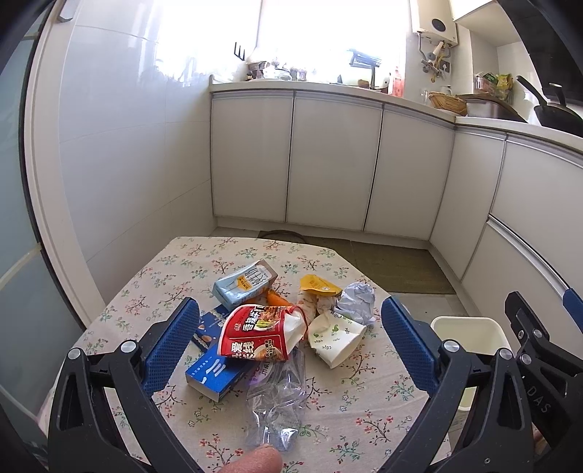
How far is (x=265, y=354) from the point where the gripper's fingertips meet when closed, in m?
0.154

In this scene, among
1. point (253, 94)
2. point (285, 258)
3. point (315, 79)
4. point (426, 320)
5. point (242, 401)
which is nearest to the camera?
point (242, 401)

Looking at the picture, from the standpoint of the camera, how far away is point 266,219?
1155 millimetres

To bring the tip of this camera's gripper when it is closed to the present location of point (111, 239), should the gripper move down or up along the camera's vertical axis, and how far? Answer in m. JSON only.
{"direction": "up", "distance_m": 0.030}

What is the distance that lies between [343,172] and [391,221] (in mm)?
360

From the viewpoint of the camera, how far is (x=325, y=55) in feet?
3.923

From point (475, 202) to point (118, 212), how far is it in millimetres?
1261

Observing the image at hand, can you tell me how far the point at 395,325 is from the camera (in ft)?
0.298

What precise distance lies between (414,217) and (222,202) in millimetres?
1005

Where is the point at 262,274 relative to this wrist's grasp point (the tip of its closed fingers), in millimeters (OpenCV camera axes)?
(-53, 34, 280)

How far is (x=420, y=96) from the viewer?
1156mm

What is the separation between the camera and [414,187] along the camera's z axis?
97.0 centimetres

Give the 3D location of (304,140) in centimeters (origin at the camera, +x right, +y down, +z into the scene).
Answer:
(6.0, -43.6, 93.8)

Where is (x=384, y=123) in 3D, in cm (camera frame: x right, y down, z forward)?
(42.0, -51.2, 85.5)

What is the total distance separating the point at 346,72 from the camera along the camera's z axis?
3.503 ft

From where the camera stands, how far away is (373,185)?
998 mm

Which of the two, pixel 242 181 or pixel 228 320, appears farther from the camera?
pixel 242 181

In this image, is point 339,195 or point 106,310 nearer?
point 106,310

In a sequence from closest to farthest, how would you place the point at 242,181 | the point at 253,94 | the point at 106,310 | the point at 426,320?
the point at 106,310 < the point at 426,320 < the point at 253,94 < the point at 242,181

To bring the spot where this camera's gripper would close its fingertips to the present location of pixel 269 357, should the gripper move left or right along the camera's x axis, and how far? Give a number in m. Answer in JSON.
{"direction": "left", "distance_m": 0.026}

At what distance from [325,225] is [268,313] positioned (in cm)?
87.7

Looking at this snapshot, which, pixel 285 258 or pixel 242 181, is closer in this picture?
pixel 285 258

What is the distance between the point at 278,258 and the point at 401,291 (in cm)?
60.3

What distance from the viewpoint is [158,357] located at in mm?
64

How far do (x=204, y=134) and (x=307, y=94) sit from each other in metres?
0.502

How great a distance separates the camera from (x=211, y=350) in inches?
10.31

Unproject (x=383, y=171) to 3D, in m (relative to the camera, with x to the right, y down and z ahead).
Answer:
(0.432, -0.312, 0.957)
